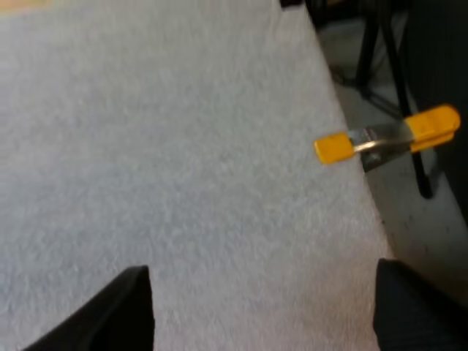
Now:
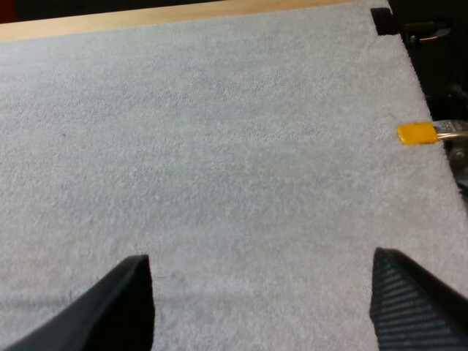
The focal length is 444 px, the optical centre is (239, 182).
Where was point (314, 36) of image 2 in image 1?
[212, 16]
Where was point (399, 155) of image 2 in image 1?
[319, 178]
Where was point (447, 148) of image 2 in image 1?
[364, 158]
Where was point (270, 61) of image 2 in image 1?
[168, 60]
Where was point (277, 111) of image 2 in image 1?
[187, 133]
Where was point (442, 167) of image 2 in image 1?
[361, 188]
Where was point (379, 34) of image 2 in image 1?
[282, 7]
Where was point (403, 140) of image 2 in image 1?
[321, 158]
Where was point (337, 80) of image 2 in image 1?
[246, 82]
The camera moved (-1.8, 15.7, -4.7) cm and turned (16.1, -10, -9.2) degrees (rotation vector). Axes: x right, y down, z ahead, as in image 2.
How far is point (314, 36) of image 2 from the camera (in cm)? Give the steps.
In image 1: (212, 16)
Lens distortion: small
Without the rotation = (212, 16) rotated by (-16.1, 10, 9.2) degrees = (305, 151)
Parallax in y = 151 − 36 = 115 px
Pixels from centre = 151 − 182 = -31 px
Depth = (focal length × move down − pixels from centre × move ahead) / parallax = (444 × 15.7 − (-31) × (-4.7)) / 115 = (6970.8 − 145.7) / 115 = 6825.1 / 115 = 59.3 cm
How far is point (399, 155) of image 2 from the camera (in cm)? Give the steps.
In image 1: (319, 178)
Lens distortion: small
Without the rotation = (319, 178) rotated by (-16.1, 10, 9.2) degrees = (397, 330)
Parallax in y = 330 − 155 = 175 px
Pixels from centre = 330 − 182 = 148 px
Depth = (focal length × move down − pixels from centre × move ahead) / parallax = (444 × 15.7 − 148 × (-4.7)) / 175 = (6970.8 − (-695.6)) / 175 = 7666.4 / 175 = 43.8 cm
